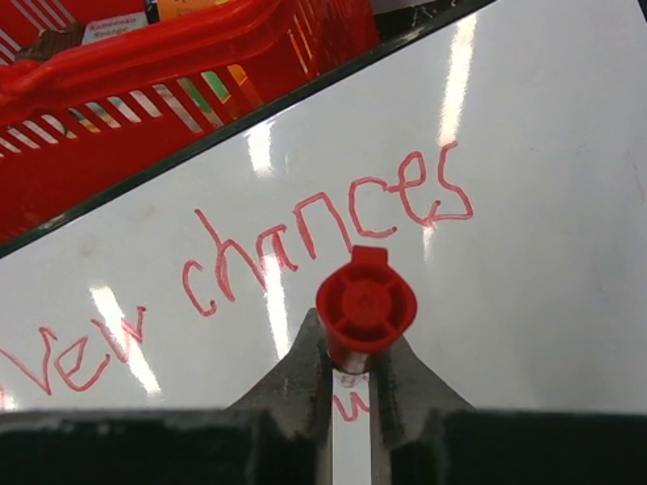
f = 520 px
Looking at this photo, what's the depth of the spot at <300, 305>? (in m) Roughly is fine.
0.23 meters
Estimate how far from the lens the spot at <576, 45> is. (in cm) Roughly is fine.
21 centimeters
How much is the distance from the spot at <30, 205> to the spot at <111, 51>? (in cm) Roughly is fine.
21 centimeters
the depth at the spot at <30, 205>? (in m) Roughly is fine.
0.41 meters
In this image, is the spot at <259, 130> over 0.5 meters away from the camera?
no
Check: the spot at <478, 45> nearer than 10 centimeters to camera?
no
